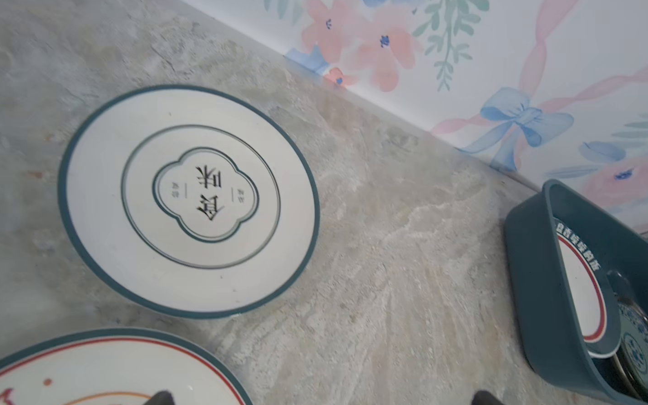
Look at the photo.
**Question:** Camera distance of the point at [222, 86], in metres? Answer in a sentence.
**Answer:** The point at [222, 86] lies at roughly 0.305 metres from the camera.

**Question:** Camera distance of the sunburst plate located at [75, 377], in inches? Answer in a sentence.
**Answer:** The sunburst plate located at [75, 377] appears at a camera distance of 6.4 inches.

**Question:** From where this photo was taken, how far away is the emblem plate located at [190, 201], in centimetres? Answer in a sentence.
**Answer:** In camera coordinates, the emblem plate located at [190, 201] has a depth of 24.0 centimetres.

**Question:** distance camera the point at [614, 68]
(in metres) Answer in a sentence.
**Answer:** The point at [614, 68] appears at a camera distance of 0.380 metres.

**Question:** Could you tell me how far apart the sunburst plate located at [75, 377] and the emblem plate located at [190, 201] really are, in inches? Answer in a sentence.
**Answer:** The real-world distance between the sunburst plate located at [75, 377] and the emblem plate located at [190, 201] is approximately 4.9 inches.

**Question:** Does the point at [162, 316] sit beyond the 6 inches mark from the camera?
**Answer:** yes

